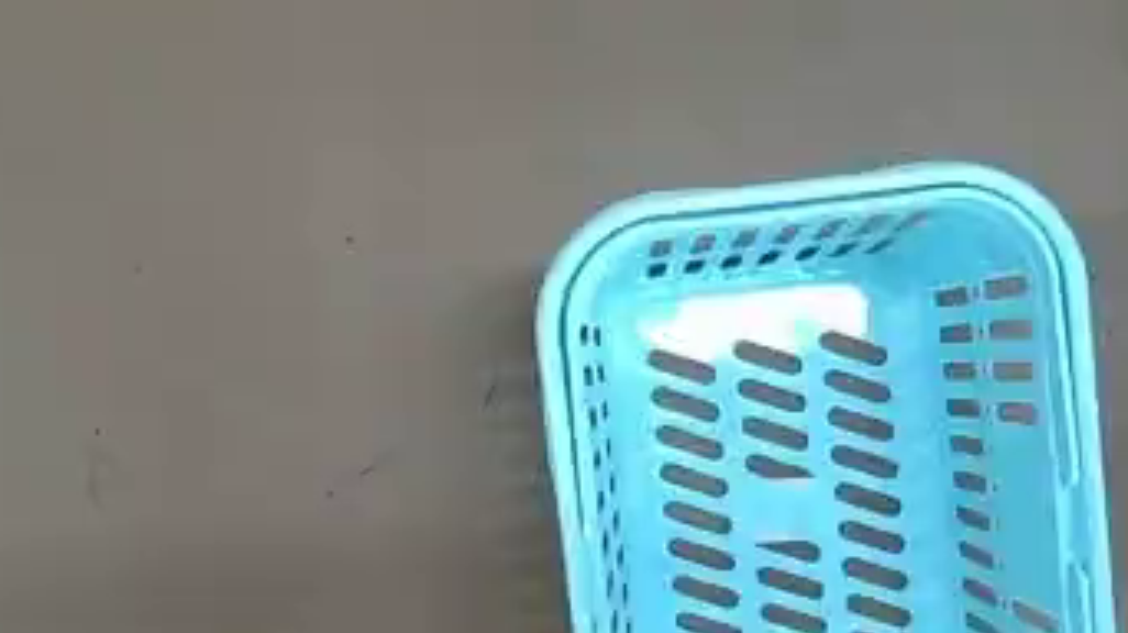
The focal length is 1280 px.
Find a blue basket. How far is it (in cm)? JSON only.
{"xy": [836, 552], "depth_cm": 61.6}
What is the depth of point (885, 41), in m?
0.60
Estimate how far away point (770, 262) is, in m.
0.57
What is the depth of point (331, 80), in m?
0.61
